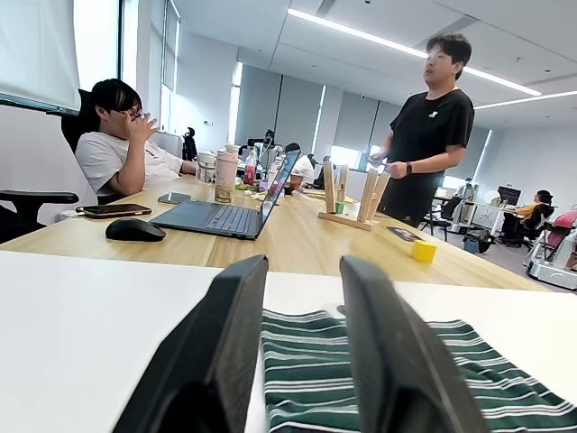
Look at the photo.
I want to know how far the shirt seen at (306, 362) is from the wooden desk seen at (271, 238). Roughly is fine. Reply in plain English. It comes to 386 mm.
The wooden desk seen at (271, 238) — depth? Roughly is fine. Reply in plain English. It's 618 mm away.
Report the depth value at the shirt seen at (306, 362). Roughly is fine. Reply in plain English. 254 mm, roughly.
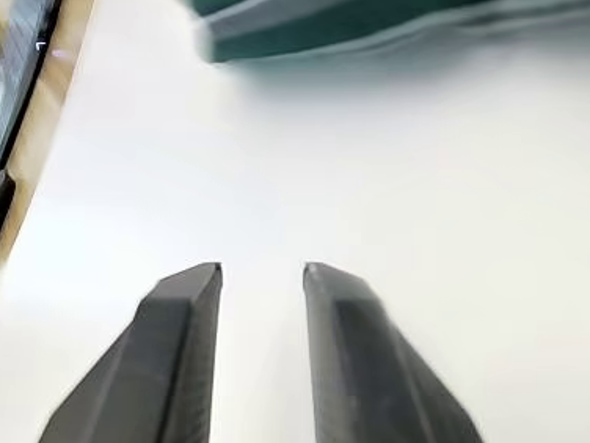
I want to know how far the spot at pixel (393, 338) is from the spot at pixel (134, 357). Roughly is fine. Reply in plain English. It comes to 37 mm.
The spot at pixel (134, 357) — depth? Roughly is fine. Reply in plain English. It's 64 mm away.
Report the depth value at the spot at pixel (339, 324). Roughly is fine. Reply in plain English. 72 mm, roughly.
